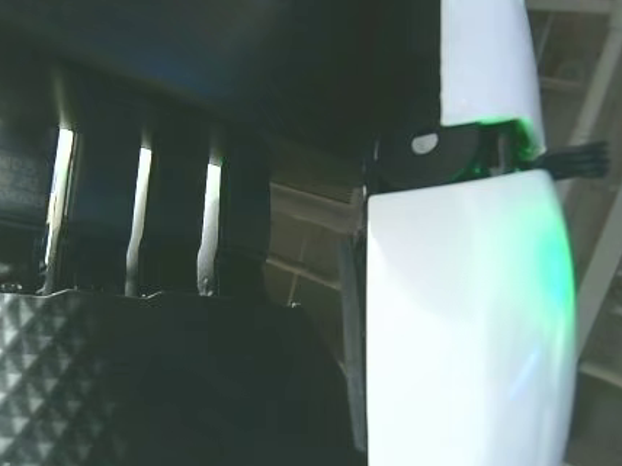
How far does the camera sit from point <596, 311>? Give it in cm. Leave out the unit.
210.0
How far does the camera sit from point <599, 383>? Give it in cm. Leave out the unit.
224.2
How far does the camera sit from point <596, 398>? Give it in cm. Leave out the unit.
225.7
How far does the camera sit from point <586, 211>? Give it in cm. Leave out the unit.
207.4
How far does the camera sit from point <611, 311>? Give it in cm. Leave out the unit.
219.9
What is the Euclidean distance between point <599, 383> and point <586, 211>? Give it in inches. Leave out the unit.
32.1
